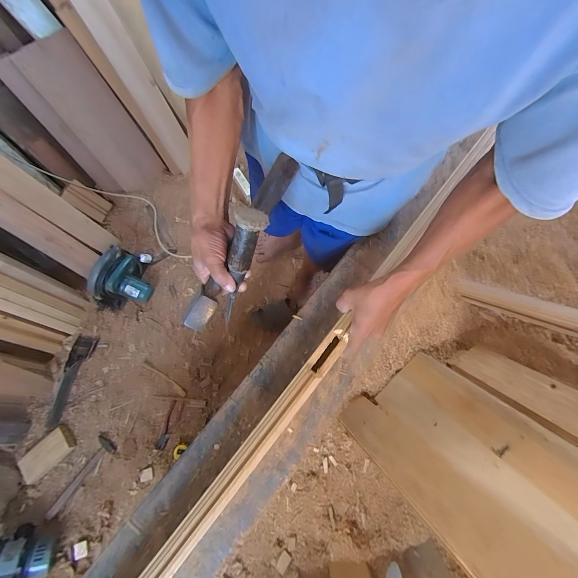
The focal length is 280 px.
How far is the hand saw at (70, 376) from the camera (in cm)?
112.9
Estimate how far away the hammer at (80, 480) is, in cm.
103.1
